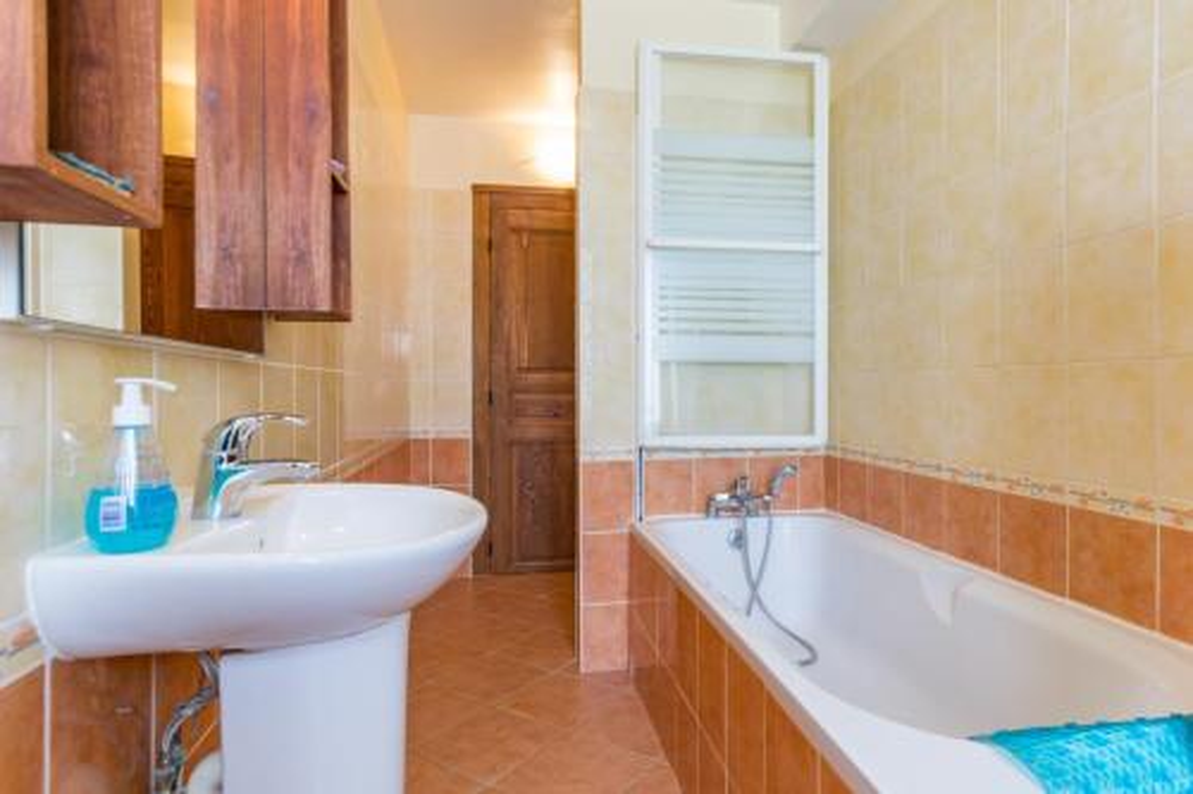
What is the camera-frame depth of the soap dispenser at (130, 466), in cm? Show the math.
Opposite edges: (130, 376), (130, 554)
True size parallel to the image plane: about 21.4 cm
Size in the image = 554 - 376 = 178 px
Focal length: about 640 px
Depth = focal length * true size / size in the image = 640 * 21.4 / 178 = 76.9 cm
